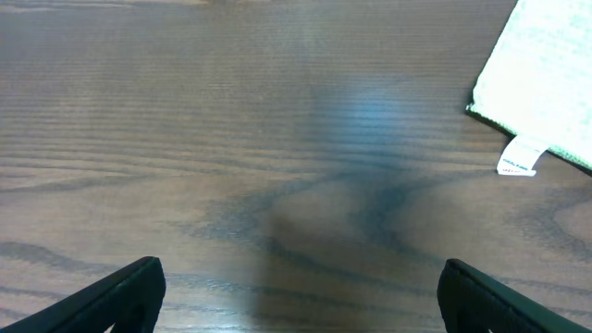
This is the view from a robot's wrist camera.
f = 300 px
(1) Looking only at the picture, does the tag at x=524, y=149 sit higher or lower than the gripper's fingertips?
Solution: The tag at x=524, y=149 is higher in the picture.
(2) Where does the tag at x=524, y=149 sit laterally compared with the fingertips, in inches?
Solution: I'd say 6.4 in right.
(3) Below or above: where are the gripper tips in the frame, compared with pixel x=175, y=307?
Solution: In the frame, the gripper tips are above pixel x=175, y=307.
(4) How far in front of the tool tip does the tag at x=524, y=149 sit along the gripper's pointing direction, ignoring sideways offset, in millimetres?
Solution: It's 126 mm.
